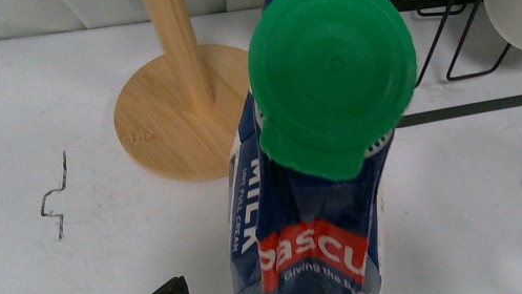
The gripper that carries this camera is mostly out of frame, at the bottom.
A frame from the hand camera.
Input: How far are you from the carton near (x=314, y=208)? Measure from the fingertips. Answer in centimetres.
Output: 2.3 cm
